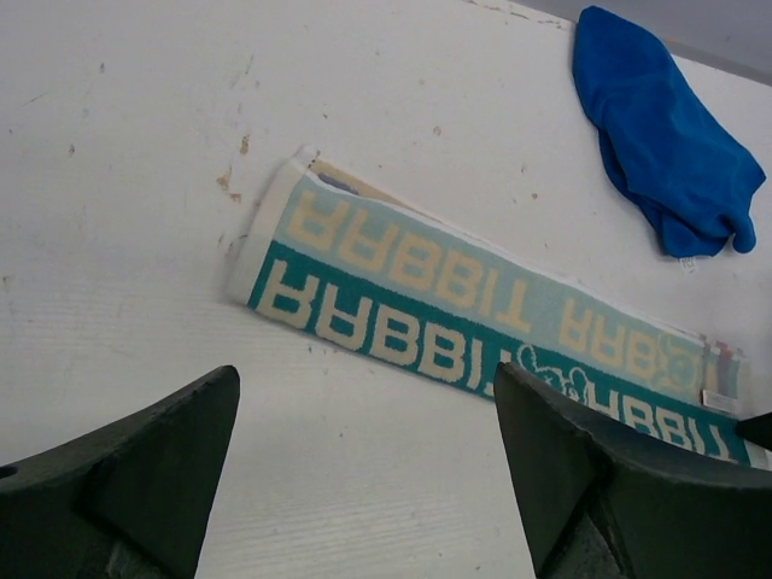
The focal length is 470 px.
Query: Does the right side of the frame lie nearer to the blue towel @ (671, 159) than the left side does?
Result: Yes
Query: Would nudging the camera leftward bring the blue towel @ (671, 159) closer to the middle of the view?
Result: No
